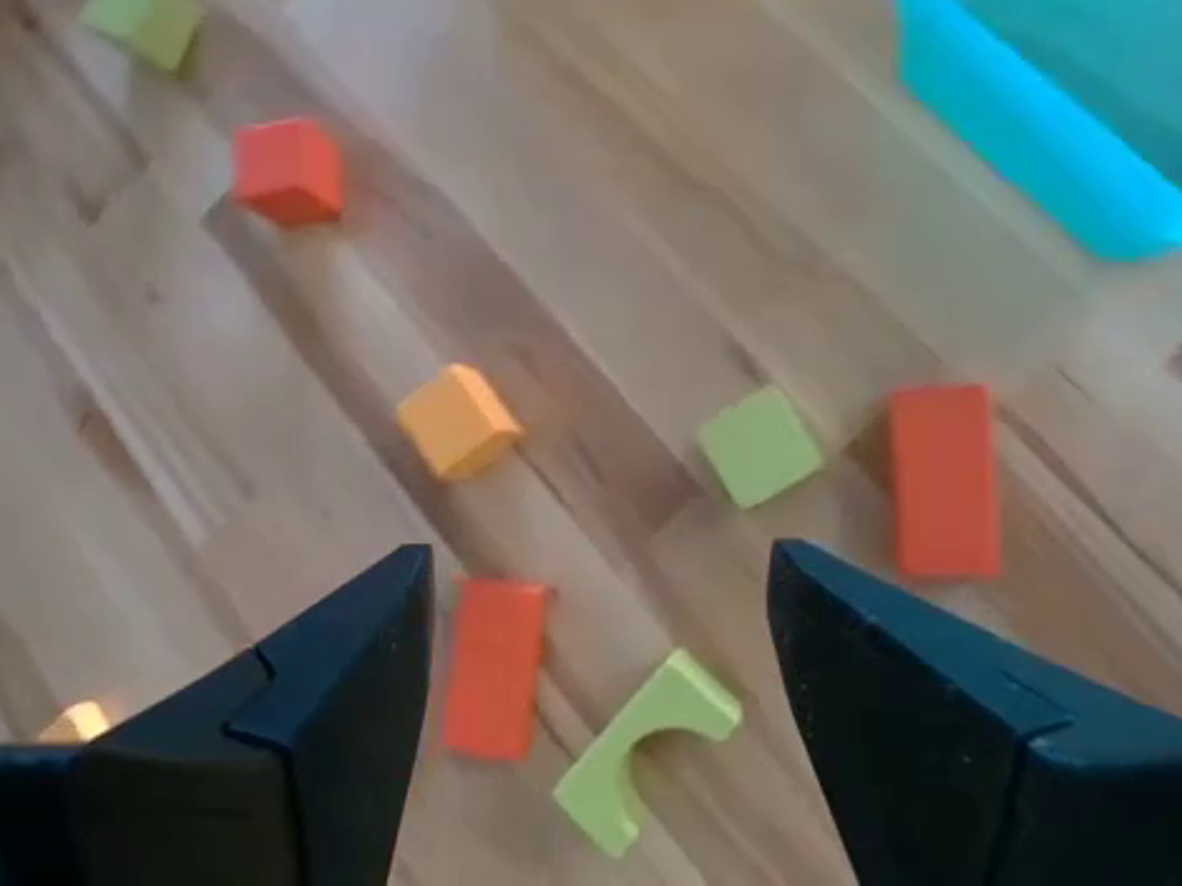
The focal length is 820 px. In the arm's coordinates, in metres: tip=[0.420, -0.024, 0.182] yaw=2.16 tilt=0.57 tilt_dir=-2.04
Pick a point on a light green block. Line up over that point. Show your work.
Light green block: pixel (760, 449)
Where the gripper would land: (727, 557)
Error right in the image ~ 0.014 m
Error up in the image ~ 0.034 m
Image right, in the arm's axes = (cos(yaw), sin(yaw)) = (cos(2.16), sin(2.16)) = (-0.556, 0.831)
Image up, in the arm's axes = (-sin(yaw), cos(yaw)) = (-0.831, -0.556)
Move = error right * image right + error up * image up = 0.014 * (-0.556, 0.831) + 0.034 * (-0.831, -0.556) = (-0.036, -0.007) m
New position = tip + move = (0.420, -0.024) + (-0.036, -0.007) = (0.384, -0.031) m
Distance to move = sqrt((-0.036)**2 + (-0.007)**2) = 0.037 m
Lined up before moving (within 0.02 m)? 0.037 >= 0.02, so no
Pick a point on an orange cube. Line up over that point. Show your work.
Orange cube: pixel (458, 424)
Where the gripper would land: (727, 557)
Error right in the image ~ -0.088 m
Error up in the image ~ 0.047 m
Image right, in the arm's axes = (cos(yaw), sin(yaw)) = (cos(2.16), sin(2.16)) = (-0.556, 0.831)
Image up, in the arm's axes = (-sin(yaw), cos(yaw)) = (-0.831, -0.556)
Move = error right * image right + error up * image up = -0.088 * (-0.556, 0.831) + 0.047 * (-0.831, -0.556) = (0.010, -0.099) m
New position = tip + move = (0.420, -0.024) + (0.010, -0.099) = (0.430, -0.123) m
Distance to move = sqrt(0.010**2 + (-0.099)**2) = 0.100 m
Lined up before moving (within 0.02 m)? 0.100 >= 0.02, so no
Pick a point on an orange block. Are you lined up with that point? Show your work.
Orange block: pixel (946, 469)
Where the gripper would land: (727, 557)
Error right in the image ~ 0.070 m
Error up in the image ~ 0.028 m
Image right, in the arm's axes = (cos(yaw), sin(yaw)) = (cos(2.16), sin(2.16)) = (-0.556, 0.831)
Image up, in the arm's axes = (-sin(yaw), cos(yaw)) = (-0.831, -0.556)
Move = error right * image right + error up * image up = 0.070 * (-0.556, 0.831) + 0.028 * (-0.831, -0.556) = (-0.062, 0.043) m
New position = tip + move = (0.420, -0.024) + (-0.062, 0.043) = (0.358, 0.019) m
Distance to move = sqrt((-0.062)**2 + 0.043**2) = 0.075 m
Lined up (within 0.02 m)? 0.075 >= 0.02, so no
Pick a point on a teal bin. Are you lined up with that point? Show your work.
Teal bin: pixel (1130, 89)
Where the gripper would land: (727, 557)
Error right in the image ~ 0.136 m
Error up in the image ~ 0.155 m
Image right, in the arm's axes = (cos(yaw), sin(yaw)) = (cos(2.16), sin(2.16)) = (-0.556, 0.831)
Image up, in the arm's axes = (-sin(yaw), cos(yaw)) = (-0.831, -0.556)
Move = error right * image right + error up * image up = 0.136 * (-0.556, 0.831) + 0.155 * (-0.831, -0.556) = (-0.204, 0.027) m
New position = tip + move = (0.420, -0.024) + (-0.204, 0.027) = (0.216, 0.003) m
Distance to move = sqrt((-0.204)**2 + 0.027**2) = 0.206 m
Lined up (within 0.02 m)? 0.206 >= 0.02, so no
